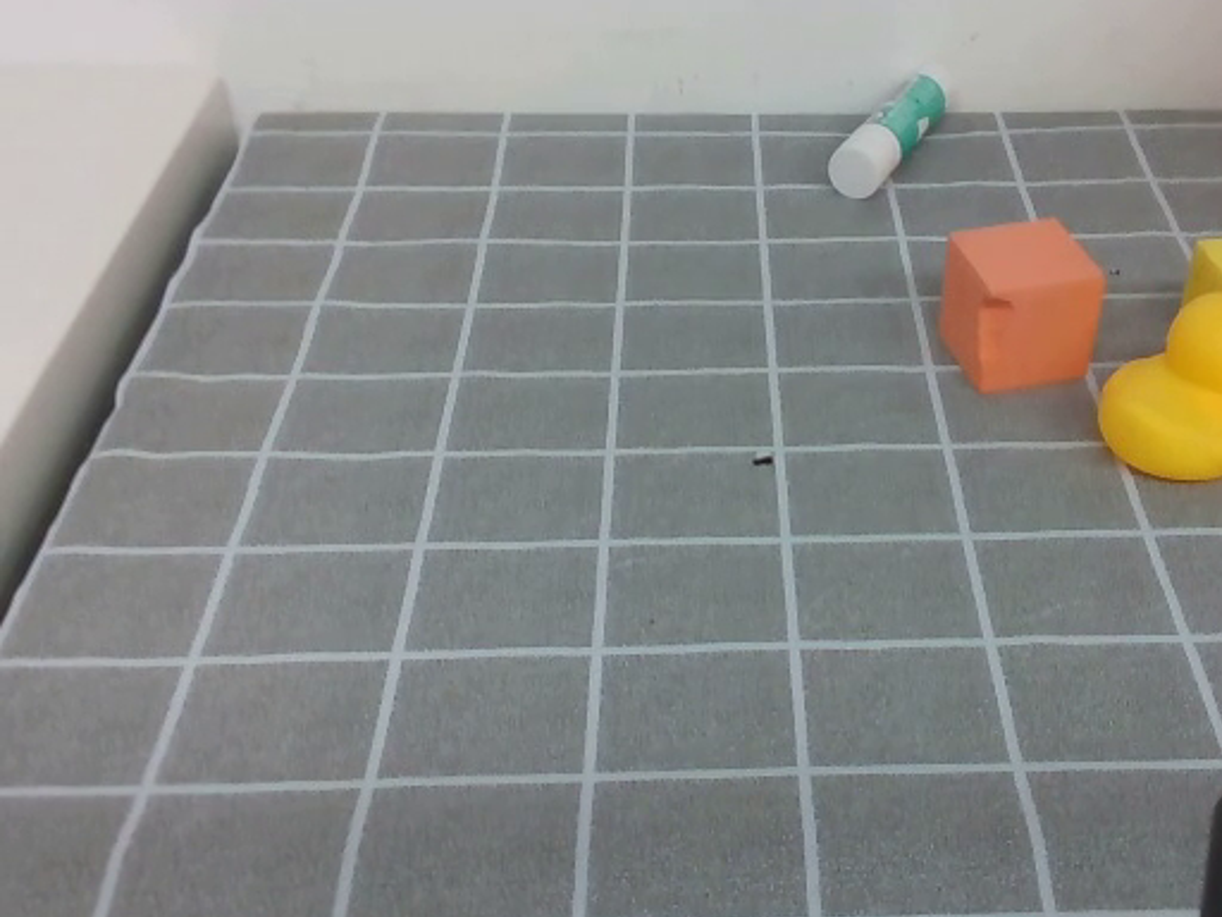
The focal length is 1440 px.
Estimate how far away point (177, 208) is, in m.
0.53
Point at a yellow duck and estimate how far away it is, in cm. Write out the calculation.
Location: (1185, 414)
Endpoints: (1186, 306), (1186, 478)
Size in pixels = 478 - 306 = 172 px
Actual size ≈ 4.9 cm
Depth = focal length · actual size / size in pixels = 1440 · 4.9 / 172 = 41.0 cm
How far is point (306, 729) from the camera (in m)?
0.35
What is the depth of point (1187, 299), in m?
0.45
